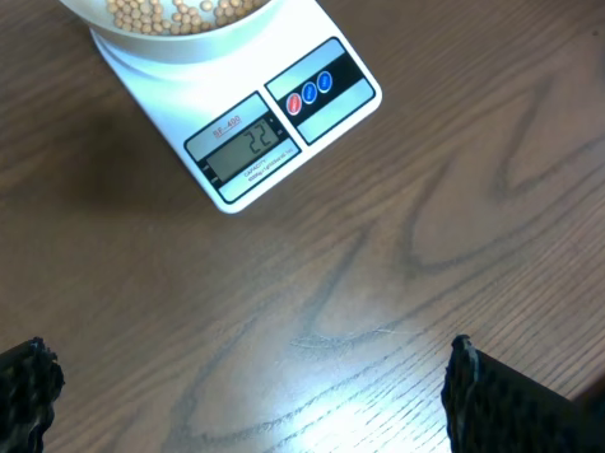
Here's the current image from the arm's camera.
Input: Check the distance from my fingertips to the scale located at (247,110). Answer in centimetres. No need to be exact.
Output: 23 centimetres
